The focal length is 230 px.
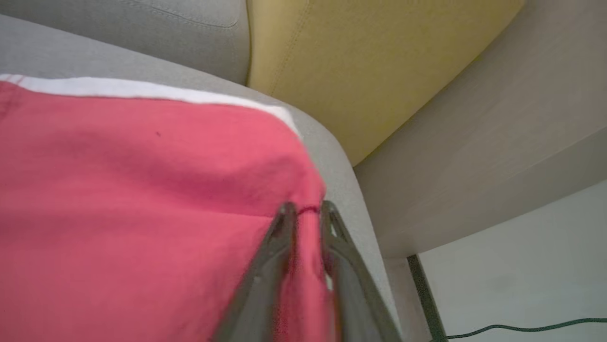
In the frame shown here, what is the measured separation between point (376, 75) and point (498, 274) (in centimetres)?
52.1

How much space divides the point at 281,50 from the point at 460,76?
31.2 cm

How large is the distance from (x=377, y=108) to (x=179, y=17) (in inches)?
13.53

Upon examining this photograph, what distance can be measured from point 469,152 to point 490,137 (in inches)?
1.42

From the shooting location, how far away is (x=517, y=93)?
329 mm

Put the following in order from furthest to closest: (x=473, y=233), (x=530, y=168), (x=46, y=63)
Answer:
(x=473, y=233) > (x=530, y=168) > (x=46, y=63)

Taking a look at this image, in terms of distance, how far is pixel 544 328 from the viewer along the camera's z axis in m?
0.435

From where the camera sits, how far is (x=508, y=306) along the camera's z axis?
0.494 meters

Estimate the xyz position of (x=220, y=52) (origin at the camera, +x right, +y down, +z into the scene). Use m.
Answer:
(-0.138, -0.230, 0.386)

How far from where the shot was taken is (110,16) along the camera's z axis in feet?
0.994

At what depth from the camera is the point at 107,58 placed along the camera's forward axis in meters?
0.214

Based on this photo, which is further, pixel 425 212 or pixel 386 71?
pixel 425 212

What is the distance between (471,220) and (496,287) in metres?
0.199

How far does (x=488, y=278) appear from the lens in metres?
0.532

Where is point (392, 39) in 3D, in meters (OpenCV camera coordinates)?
(0.121, -0.204, 0.313)

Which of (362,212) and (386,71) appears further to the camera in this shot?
(386,71)

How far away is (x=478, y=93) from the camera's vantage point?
0.375 meters

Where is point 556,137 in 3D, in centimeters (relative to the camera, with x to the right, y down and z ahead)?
(32.7, -6.8, 28.7)

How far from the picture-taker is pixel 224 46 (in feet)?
1.265

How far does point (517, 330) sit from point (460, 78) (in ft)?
1.744

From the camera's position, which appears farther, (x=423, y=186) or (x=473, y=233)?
(x=473, y=233)

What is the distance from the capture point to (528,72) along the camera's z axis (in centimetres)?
31.7

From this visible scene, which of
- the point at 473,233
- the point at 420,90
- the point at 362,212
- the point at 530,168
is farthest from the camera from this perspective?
the point at 473,233
